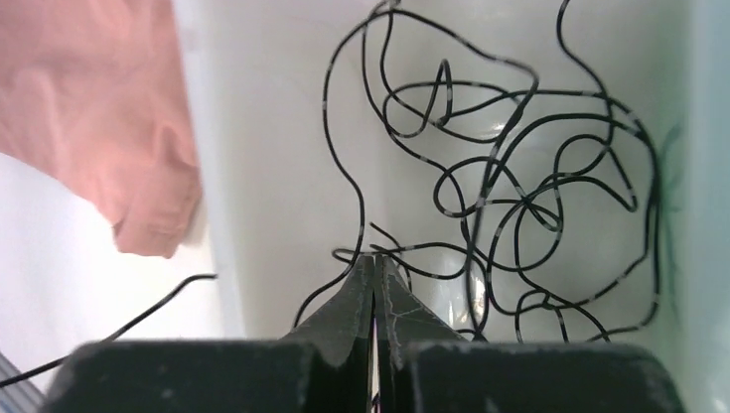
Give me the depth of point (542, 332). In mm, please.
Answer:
154 mm
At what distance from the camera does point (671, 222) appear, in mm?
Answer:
127 mm
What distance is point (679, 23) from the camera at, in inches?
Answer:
4.6 in
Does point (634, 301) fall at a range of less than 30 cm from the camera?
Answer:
yes
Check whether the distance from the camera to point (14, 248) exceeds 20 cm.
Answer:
yes
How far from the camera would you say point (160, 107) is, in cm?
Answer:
21.8 cm
